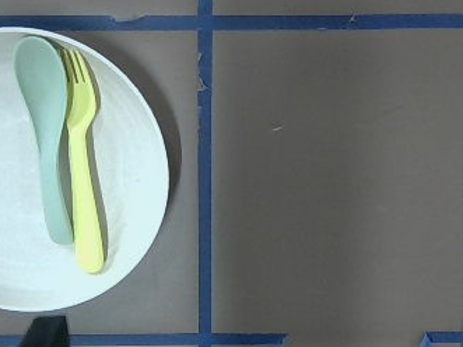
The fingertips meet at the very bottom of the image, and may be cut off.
Could you work out how far sideways the hand must move to line up with the teal-grey spoon located at column 48, row 139?
132 mm left
How far from the tips of my gripper is the pale-yellow fork located at column 83, row 176?
about 314 mm
How far forward, along the gripper's axis, is the teal-grey spoon located at column 48, row 139 from the tips of the jaws?
about 286 mm
